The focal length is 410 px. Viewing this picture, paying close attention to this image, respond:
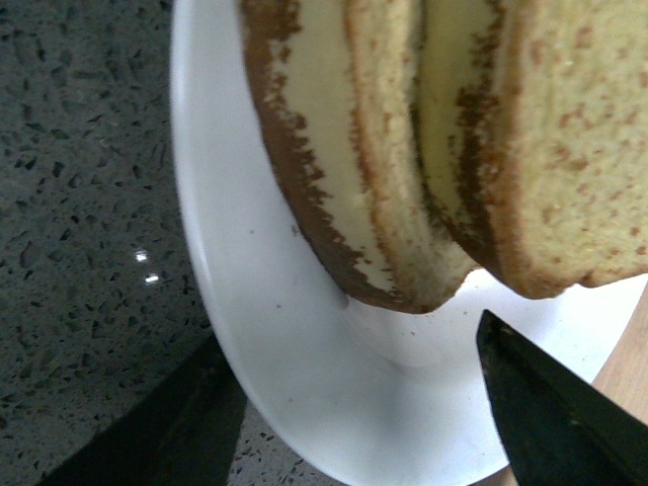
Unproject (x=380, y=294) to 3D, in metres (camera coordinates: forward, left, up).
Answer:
(0.078, -0.011, -0.009)

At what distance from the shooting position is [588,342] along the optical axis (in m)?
0.15

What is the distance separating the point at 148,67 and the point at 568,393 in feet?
0.32

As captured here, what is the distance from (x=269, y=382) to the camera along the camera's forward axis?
0.229ft

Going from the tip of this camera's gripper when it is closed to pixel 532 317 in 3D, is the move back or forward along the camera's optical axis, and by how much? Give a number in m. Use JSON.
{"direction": "forward", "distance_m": 0.047}

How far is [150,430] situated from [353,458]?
4.6 centimetres

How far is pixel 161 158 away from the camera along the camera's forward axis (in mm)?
79

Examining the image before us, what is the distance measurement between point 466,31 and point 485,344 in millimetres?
72

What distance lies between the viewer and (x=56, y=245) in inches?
2.88

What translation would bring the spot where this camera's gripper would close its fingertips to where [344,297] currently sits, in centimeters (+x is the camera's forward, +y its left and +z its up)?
(-0.7, 0.4, 1.0)

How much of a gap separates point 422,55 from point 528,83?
14 mm

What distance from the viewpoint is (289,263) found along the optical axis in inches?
2.91

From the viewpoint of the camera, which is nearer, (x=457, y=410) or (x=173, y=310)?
(x=173, y=310)

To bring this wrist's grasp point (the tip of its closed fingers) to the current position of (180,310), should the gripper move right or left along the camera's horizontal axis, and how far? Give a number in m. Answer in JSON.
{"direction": "left", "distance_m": 0.041}

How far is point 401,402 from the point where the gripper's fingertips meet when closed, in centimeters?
2.2

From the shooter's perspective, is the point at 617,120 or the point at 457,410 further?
the point at 457,410

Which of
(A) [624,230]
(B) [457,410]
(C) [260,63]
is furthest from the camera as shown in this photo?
(B) [457,410]

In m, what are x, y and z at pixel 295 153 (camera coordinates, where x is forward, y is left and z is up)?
(0.059, 0.004, 0.014)

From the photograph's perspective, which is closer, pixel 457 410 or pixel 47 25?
pixel 47 25

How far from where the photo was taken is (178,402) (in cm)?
6.8

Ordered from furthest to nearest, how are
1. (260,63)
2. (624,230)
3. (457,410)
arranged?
(457,410)
(624,230)
(260,63)

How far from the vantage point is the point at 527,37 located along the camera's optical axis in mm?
47

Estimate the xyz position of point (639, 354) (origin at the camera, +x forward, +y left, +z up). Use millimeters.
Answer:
(235, -185, -62)

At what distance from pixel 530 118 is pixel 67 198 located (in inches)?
3.00

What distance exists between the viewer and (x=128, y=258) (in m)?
0.08

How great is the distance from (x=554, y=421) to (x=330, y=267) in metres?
0.05

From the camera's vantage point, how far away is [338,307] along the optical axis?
0.300ft
